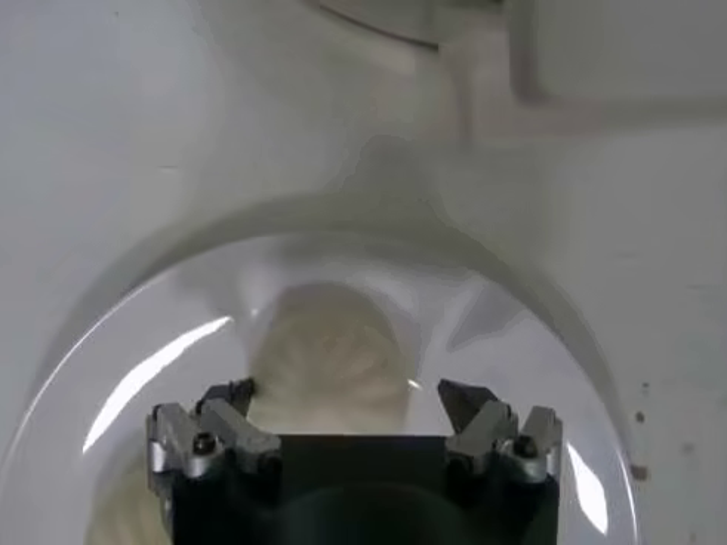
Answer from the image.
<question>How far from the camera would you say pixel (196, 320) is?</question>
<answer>Approximately 23.0 cm.</answer>
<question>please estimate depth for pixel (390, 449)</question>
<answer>Approximately 15.8 cm.</answer>
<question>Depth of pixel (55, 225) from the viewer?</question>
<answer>Approximately 24.1 cm.</answer>
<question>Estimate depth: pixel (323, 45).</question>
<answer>Approximately 25.7 cm.</answer>
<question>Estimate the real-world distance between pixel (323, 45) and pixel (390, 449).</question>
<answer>Approximately 20.6 cm.</answer>
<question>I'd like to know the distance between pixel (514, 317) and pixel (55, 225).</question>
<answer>Approximately 23.9 cm.</answer>
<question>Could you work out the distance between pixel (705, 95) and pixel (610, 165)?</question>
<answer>Approximately 6.6 cm.</answer>
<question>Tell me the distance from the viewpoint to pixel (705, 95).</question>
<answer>Approximately 28.0 cm.</answer>
